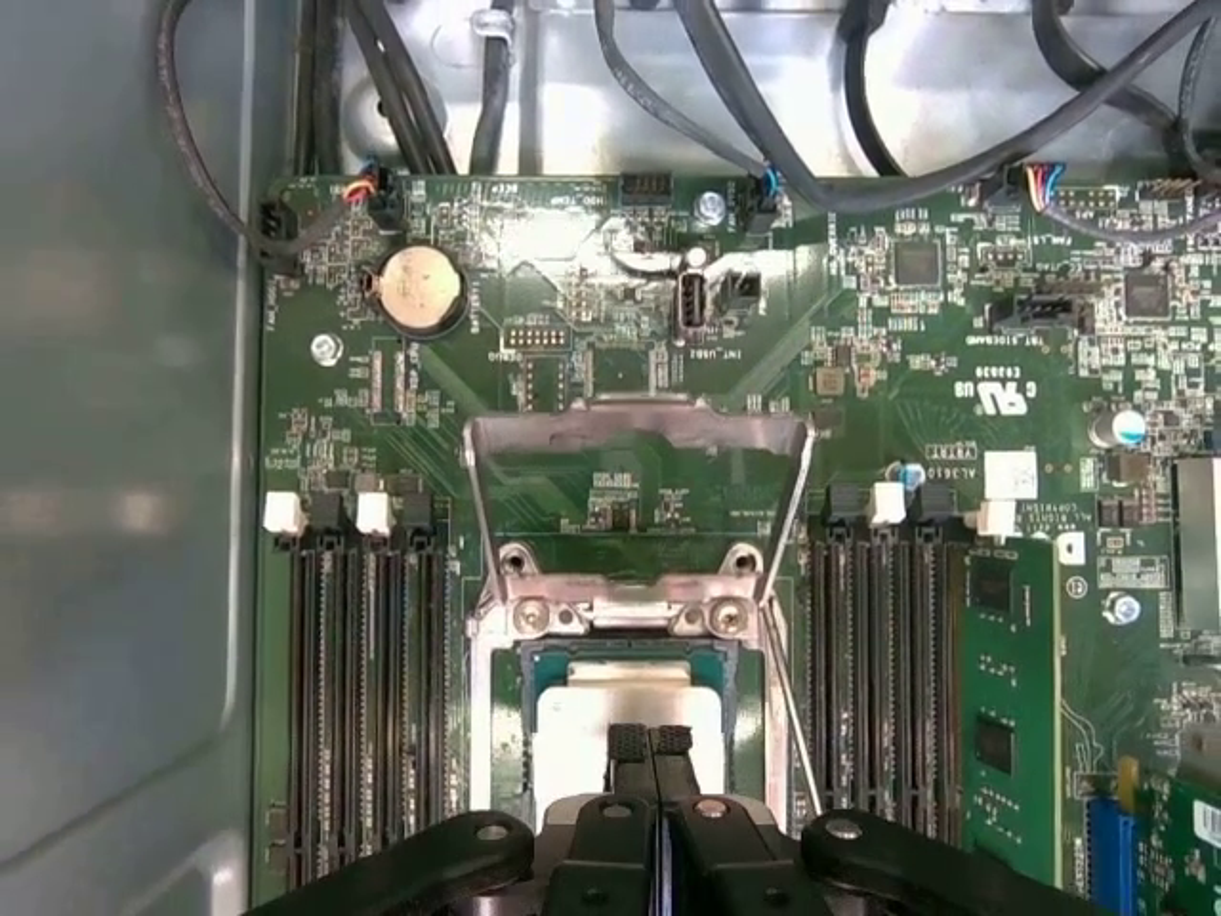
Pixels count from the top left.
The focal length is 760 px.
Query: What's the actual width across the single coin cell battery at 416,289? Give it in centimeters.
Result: Something like 2.2 centimeters.
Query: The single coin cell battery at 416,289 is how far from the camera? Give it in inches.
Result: I'd estimate 7.1 inches.
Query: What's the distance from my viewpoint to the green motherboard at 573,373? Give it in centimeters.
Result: It's 18.6 centimeters away.
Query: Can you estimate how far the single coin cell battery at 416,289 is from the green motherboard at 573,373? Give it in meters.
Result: They're about 0.042 meters apart.
